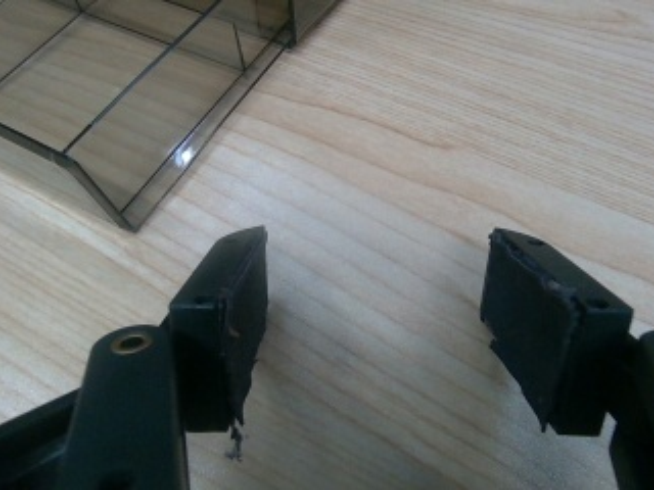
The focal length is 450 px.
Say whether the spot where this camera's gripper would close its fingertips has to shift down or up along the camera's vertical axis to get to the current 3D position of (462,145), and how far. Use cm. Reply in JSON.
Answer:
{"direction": "up", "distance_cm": 3.7}

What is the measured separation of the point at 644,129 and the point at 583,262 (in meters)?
0.058

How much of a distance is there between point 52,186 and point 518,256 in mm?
126

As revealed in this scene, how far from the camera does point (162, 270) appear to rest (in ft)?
0.378

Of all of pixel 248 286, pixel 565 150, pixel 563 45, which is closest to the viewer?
pixel 248 286

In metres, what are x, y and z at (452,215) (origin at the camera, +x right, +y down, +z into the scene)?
(0.035, -0.008, 0.123)

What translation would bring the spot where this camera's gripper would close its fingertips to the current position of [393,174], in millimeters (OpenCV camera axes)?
(9, -27, 18)

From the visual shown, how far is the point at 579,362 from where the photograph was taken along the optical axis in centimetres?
6.6

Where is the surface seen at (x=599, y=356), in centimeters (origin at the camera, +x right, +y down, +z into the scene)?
(4.1, 1.7, 6.5)

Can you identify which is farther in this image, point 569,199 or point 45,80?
point 45,80

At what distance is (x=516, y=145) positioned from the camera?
135 millimetres

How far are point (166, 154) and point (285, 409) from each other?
3.27 inches

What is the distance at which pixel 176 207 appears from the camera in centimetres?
12.5

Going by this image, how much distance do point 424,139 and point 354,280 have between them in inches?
2.09

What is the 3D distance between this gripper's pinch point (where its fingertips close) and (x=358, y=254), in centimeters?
0.6

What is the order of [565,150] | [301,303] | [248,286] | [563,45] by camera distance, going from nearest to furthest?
[248,286], [301,303], [565,150], [563,45]

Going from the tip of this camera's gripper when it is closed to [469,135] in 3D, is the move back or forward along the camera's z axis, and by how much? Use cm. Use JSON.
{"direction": "forward", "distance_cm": 2.5}

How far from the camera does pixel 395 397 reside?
9.9cm

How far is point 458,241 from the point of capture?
119 mm

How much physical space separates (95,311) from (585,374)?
106 millimetres

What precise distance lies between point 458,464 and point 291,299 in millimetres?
52

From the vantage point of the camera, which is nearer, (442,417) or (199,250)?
(442,417)

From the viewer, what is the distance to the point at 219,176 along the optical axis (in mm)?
130

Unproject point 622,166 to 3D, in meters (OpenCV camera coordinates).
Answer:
(0.088, -0.024, 0.131)

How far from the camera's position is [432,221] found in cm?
12.2

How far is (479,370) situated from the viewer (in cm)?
10.2

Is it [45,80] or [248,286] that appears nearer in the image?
[248,286]
